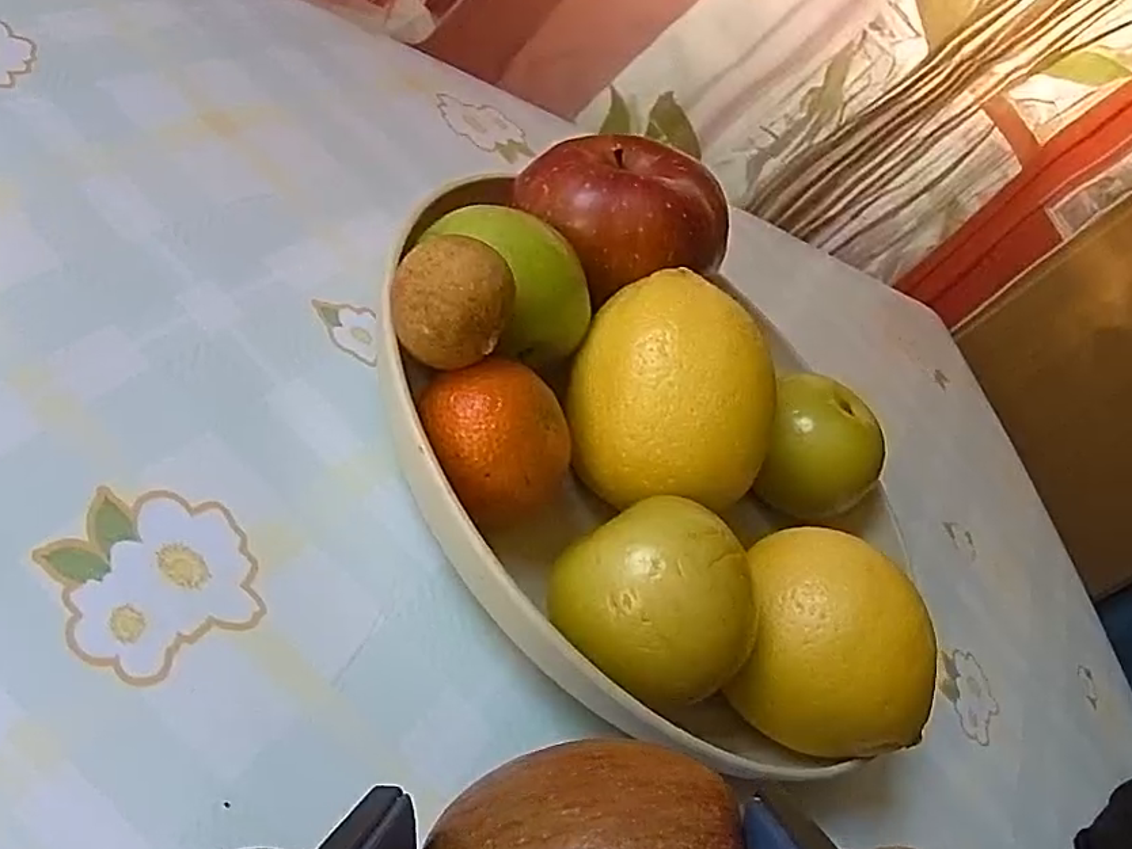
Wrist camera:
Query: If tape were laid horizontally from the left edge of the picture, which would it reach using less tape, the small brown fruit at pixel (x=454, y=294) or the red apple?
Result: the small brown fruit
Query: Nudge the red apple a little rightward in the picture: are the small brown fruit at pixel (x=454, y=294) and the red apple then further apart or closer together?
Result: further apart
